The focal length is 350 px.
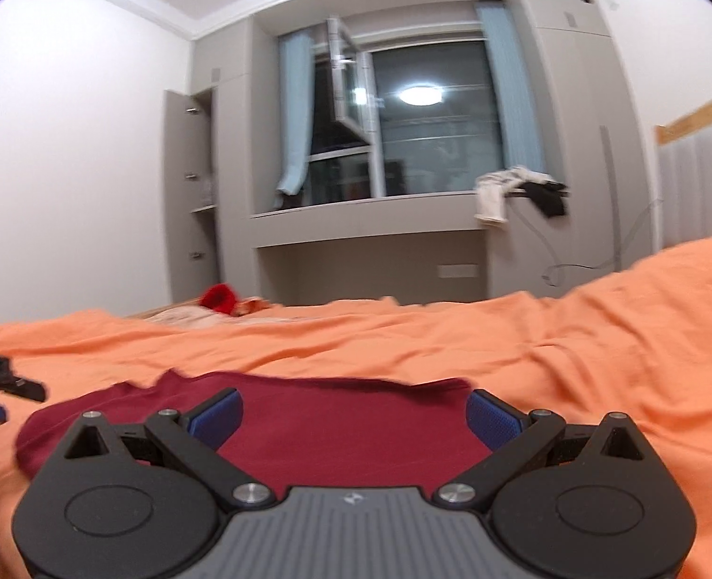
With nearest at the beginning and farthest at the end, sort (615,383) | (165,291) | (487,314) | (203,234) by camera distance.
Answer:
(615,383)
(487,314)
(165,291)
(203,234)

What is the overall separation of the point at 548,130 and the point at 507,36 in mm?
874

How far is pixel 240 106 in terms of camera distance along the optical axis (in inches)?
79.41

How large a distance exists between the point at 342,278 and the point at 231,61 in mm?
1826

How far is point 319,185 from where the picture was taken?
2.709 meters

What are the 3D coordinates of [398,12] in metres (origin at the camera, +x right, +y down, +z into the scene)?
(0.319, -2.150, 2.063)

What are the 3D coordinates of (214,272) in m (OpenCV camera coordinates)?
(-1.052, -0.138, 2.460)

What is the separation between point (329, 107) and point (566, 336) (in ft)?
8.550

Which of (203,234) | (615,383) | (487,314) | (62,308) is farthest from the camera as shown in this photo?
(203,234)

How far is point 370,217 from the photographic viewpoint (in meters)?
1.884

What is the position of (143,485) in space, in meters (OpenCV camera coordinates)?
(-0.041, 0.037, 0.050)

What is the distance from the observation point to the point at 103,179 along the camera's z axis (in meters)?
1.563

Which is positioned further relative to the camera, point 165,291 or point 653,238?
point 165,291

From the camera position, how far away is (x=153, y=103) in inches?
72.33

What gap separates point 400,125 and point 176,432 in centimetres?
281.9

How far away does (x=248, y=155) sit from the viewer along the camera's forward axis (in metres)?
2.046

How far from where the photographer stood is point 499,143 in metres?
2.366

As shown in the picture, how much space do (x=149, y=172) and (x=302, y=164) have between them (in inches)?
40.87

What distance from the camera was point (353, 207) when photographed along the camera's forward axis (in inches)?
74.90

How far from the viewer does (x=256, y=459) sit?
0.236m

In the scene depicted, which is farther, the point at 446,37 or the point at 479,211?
the point at 446,37

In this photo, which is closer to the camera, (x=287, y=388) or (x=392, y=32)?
(x=287, y=388)

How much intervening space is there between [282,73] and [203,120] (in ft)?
2.304
